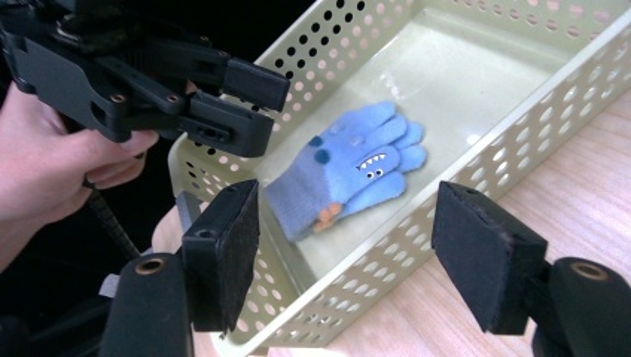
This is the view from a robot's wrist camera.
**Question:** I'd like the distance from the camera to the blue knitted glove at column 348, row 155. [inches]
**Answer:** Approximately 10.1 inches.

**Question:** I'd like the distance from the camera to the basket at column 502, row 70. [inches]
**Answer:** Approximately 9.7 inches.

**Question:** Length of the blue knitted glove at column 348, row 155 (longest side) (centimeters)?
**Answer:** Probably 13.0 centimeters.

